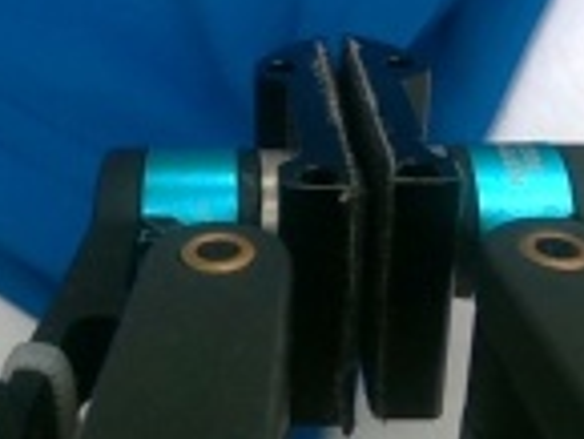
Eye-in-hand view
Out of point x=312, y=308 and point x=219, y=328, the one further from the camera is point x=312, y=308.
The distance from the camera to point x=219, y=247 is 3.0 inches.
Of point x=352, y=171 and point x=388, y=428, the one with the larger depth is point x=388, y=428.
